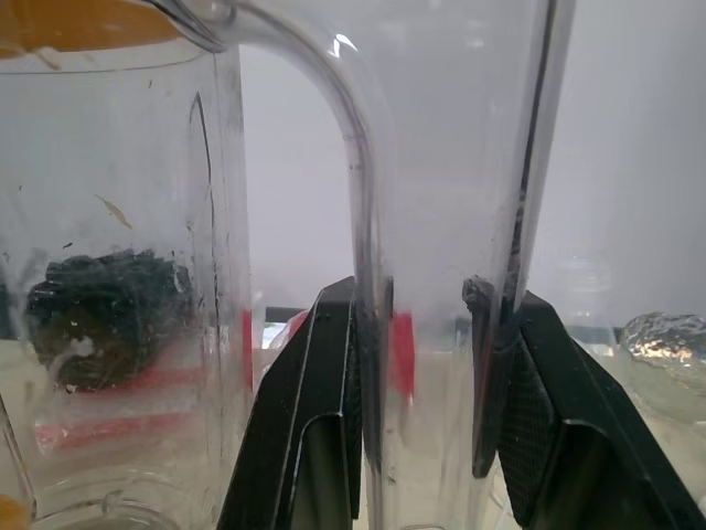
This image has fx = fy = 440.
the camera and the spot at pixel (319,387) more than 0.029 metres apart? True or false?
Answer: true
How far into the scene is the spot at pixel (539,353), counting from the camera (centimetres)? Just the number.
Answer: 6.5
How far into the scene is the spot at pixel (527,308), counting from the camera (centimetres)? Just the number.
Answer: 7.4
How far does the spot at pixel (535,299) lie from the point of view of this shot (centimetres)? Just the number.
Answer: 7.6
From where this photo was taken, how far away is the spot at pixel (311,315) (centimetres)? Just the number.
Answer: 7.7
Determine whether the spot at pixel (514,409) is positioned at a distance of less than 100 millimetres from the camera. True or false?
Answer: true
